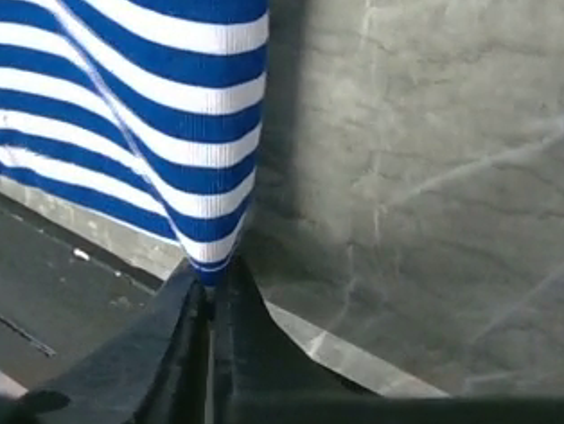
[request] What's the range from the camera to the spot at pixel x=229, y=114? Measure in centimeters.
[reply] 10.1 cm
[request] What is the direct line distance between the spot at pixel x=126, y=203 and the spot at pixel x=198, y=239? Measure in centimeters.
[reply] 3.0 cm
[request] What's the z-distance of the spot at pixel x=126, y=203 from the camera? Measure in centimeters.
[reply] 14.2 cm
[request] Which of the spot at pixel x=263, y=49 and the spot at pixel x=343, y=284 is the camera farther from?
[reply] the spot at pixel x=343, y=284
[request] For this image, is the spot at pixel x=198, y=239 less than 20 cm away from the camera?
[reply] yes
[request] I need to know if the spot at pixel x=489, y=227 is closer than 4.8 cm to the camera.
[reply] no
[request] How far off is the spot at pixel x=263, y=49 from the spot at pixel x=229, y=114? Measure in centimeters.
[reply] 1.1 cm
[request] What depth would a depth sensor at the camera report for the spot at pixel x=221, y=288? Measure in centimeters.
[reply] 12.1 cm
